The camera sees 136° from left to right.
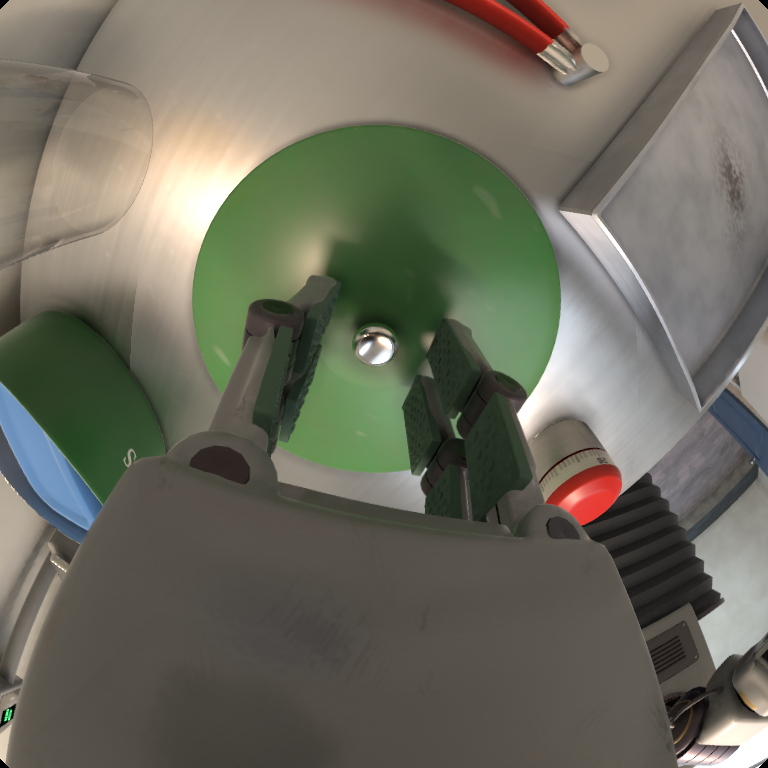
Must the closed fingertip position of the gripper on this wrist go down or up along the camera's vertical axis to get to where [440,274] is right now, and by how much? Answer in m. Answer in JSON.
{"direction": "up", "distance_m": 0.044}

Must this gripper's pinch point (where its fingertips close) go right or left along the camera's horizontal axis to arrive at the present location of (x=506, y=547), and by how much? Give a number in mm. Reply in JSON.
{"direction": "right", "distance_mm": 21}

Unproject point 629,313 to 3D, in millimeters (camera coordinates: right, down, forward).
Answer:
(161, -46, 166)

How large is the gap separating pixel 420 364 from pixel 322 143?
0.382ft

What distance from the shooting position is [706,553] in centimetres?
206.4

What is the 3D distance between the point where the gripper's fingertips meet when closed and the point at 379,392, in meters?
0.05

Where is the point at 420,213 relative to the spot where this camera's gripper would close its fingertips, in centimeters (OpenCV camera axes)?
(2.0, -6.8, -0.3)

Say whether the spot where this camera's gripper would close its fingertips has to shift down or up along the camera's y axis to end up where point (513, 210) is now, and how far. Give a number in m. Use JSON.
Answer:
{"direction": "up", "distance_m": 0.073}

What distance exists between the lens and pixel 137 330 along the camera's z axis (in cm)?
16.8

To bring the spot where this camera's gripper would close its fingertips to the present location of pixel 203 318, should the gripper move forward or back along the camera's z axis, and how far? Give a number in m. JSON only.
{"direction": "forward", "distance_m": 0.021}

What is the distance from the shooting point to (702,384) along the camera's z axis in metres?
0.17

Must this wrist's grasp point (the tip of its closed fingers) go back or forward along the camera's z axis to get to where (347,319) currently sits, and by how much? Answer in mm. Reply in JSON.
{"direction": "forward", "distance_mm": 22}

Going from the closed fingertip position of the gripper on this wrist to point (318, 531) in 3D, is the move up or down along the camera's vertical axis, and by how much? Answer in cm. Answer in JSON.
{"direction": "down", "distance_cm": 2.3}

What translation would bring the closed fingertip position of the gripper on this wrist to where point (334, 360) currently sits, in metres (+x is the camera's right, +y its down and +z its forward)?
(-0.021, -0.006, 0.034)

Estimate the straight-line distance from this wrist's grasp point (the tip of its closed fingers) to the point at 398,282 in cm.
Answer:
4.4

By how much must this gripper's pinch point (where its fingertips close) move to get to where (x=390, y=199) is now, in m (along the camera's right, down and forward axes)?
(0.007, -0.073, -0.006)

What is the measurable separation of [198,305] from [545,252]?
0.18 m

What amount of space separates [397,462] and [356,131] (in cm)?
18.5

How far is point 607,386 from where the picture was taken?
0.20 m

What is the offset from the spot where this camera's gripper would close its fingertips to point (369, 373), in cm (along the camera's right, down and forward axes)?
(-0.3, 0.1, 3.8)
